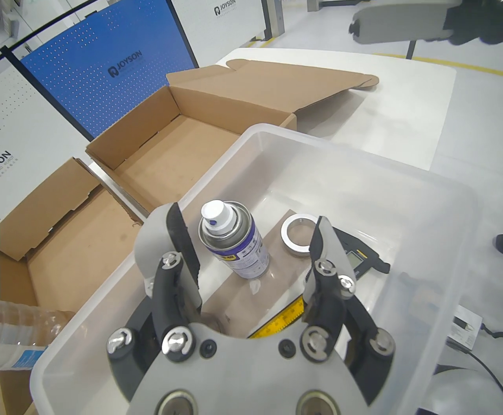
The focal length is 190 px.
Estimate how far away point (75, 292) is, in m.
0.260
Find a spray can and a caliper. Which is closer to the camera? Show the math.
Spray can: at (235, 247), depth ≈ 13.9 cm
Caliper: at (360, 260), depth ≈ 18.1 cm
Compare the depths: 13.9 < 18.1
Answer: spray can
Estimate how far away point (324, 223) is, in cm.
11.4
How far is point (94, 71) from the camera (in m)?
1.575
